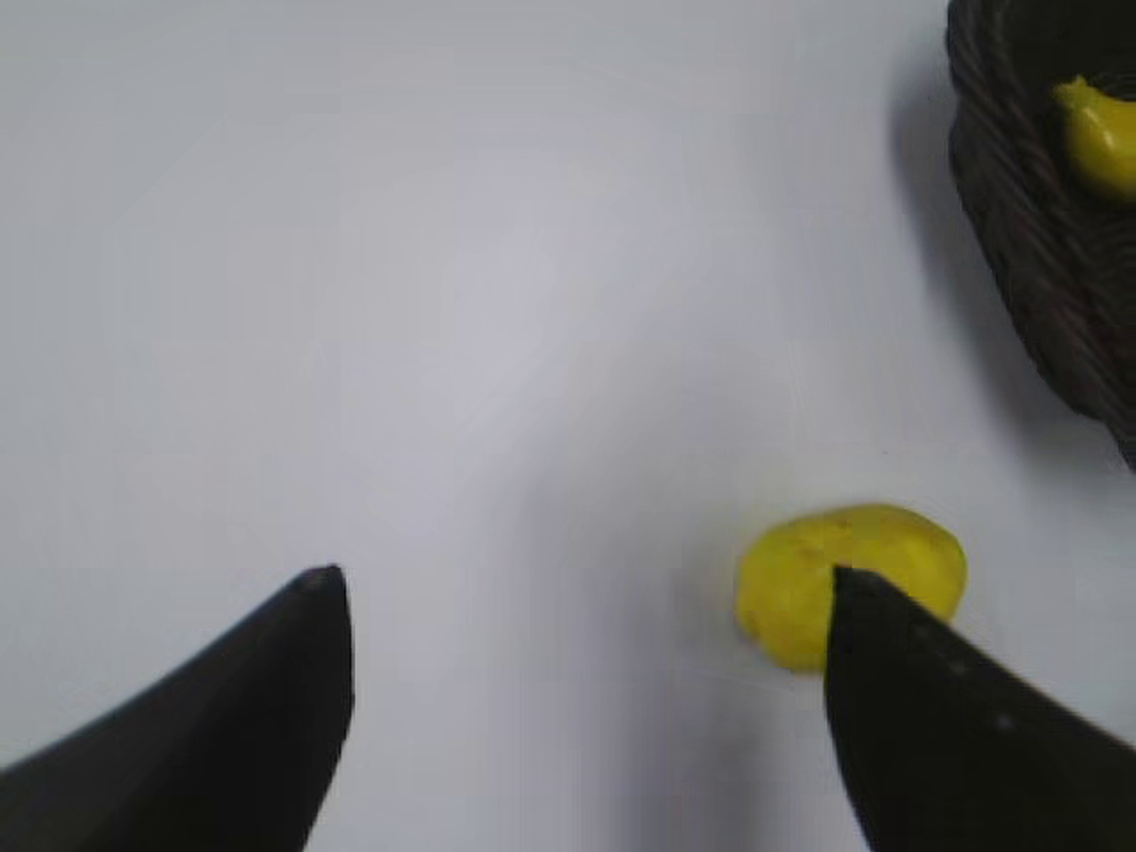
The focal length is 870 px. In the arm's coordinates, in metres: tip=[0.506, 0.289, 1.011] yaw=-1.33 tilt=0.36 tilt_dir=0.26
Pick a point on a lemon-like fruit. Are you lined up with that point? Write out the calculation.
Lemon-like fruit: pixel (783, 607)
Going straight down, the gripper lands at: (583, 481)
Error right in the picture ≈ 0.069 m
Error up in the picture ≈ -0.038 m
Picture right, in the arm's axes = (cos(yaw), sin(yaw)) = (cos(-1.33), sin(-1.33)) = (0.238, -0.971)
Picture up, in the arm's axes = (-sin(yaw), cos(yaw)) = (0.971, 0.238)
Move = error right × picture right + error up × picture up = 0.069 × (0.238, -0.971) + (-0.038) × (0.971, 0.238) = (-0.020, -0.076) m
Target = tip + move = (0.506, 0.289) + (-0.020, -0.076) = (0.486, 0.213) m
Length of the move = √((-0.020)² + (-0.076)²) = 0.079 m
Lined up (within 0.02 m)? 0.079 ≥ 0.02, so no
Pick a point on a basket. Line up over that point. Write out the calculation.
Basket: pixel (1058, 247)
Going straight down, the gripper lands at: (583, 481)
Error right in the picture ≈ 0.140 m
Error up in the picture ≈ 0.081 m
Picture right, in the arm's axes = (cos(yaw), sin(yaw)) = (cos(-1.33), sin(-1.33)) = (0.238, -0.971)
Picture up, in the arm's axes = (-sin(yaw), cos(yaw)) = (0.971, 0.238)
Move = error right × picture right + error up × picture up = 0.140 × (0.238, -0.971) + 0.081 × (0.971, 0.238) = (0.112, -0.117) m
Target = tip + move = (0.506, 0.289) + (0.112, -0.117) = (0.618, 0.172) m
Length of the move = √(0.112² + (-0.117)²) = 0.162 m
Lined up to begin with (within 0.02 m)? 0.162 ≥ 0.02, so no
